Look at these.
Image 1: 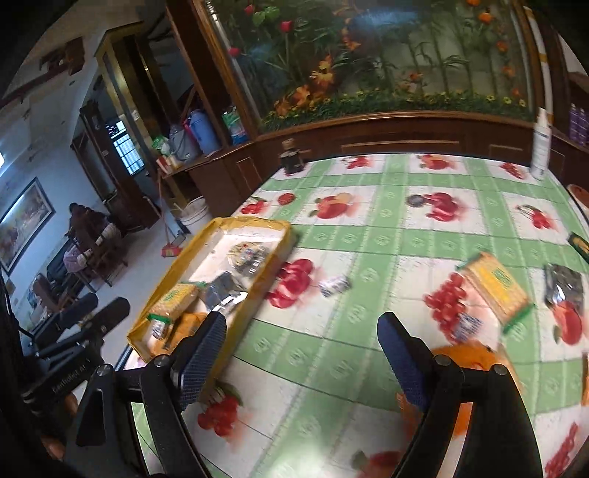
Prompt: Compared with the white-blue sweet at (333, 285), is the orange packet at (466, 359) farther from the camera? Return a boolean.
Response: False

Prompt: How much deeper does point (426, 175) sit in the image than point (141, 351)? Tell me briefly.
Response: About 14.9 centimetres.

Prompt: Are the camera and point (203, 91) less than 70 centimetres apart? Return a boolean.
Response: False

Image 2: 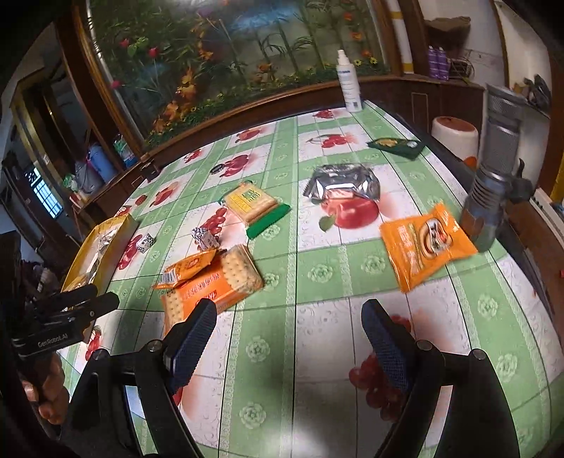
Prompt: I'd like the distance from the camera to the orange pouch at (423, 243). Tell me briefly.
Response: The depth is 16.2 centimetres.

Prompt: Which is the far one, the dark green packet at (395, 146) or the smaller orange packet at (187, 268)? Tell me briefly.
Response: The dark green packet is deeper.

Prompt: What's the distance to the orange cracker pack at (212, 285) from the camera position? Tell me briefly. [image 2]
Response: The depth is 20.0 centimetres.

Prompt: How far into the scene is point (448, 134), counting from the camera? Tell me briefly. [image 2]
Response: That's 74.7 centimetres.

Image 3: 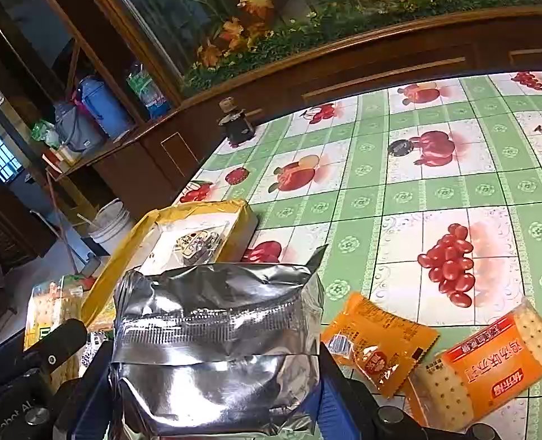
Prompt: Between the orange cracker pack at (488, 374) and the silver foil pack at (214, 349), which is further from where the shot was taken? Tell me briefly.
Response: The orange cracker pack, I'd say.

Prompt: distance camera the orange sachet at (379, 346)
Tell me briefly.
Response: Close to 23.5 centimetres.

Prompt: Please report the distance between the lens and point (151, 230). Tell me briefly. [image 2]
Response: Around 36.8 centimetres.

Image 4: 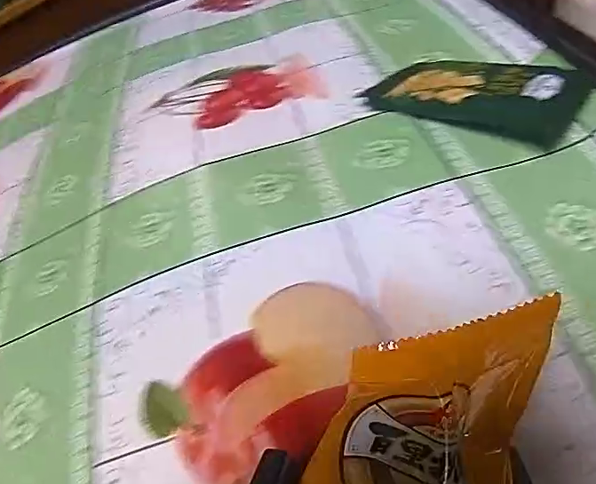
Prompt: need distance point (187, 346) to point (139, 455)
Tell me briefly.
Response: They're about 3.9 centimetres apart.

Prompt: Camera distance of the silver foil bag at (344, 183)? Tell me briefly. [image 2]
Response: Estimated at 24.6 centimetres.

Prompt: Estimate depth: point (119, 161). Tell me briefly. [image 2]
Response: 123.0 centimetres, roughly.

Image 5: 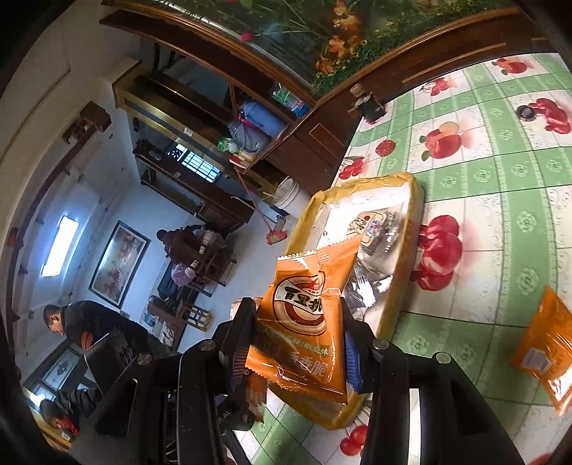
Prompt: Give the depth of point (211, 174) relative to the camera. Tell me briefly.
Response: 447.3 centimetres from the camera.

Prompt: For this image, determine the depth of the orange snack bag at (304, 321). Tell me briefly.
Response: It's roughly 10.2 centimetres from the lens.

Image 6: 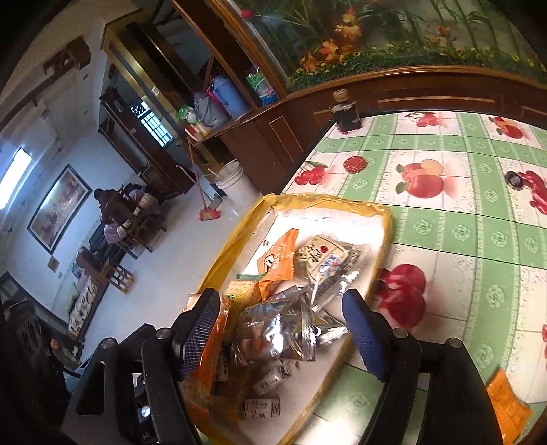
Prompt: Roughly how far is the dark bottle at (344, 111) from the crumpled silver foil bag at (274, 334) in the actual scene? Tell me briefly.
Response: Roughly 44.5 centimetres.

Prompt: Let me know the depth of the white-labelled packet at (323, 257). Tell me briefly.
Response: I'd estimate 19.3 centimetres.

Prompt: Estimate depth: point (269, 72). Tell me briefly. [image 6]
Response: Depth: 100.0 centimetres.

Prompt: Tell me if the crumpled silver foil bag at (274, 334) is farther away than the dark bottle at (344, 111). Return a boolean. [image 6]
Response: False

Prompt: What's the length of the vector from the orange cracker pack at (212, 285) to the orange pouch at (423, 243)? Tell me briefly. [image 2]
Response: approx 19.9 centimetres

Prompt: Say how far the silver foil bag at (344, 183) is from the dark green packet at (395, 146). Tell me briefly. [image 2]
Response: 13.4 centimetres or so.

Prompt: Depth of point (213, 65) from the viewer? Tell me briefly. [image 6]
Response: Estimated at 130.1 centimetres.

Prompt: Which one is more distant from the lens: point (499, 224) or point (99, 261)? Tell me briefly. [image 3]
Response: That would be point (99, 261).

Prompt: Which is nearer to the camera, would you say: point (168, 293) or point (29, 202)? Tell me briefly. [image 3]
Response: It's point (168, 293).

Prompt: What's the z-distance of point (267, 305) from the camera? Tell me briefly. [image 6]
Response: Around 19.3 centimetres.

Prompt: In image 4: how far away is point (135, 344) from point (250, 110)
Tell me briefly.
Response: 14.0 centimetres or so.

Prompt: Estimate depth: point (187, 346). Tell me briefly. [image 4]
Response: 17.0 centimetres from the camera.

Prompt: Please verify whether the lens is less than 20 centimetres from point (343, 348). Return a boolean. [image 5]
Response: True

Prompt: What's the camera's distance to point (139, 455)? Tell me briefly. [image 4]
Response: It's 14.6 centimetres away.

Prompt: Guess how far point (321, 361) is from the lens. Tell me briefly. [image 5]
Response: I'd estimate 9.0 centimetres.

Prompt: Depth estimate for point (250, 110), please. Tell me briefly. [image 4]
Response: About 27.1 centimetres.

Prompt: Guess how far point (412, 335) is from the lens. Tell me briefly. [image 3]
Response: I'd estimate 23.1 centimetres.

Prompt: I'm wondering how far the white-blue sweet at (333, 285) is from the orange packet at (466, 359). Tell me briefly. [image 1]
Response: It comes to 17.5 centimetres.

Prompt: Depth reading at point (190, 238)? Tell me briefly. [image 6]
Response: 223.7 centimetres or so.

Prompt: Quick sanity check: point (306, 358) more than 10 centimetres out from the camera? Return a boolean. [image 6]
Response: True

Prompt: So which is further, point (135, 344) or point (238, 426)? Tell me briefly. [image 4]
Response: Point (135, 344) sits farther back.

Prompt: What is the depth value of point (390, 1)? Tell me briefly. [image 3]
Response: Approximately 103.6 centimetres.

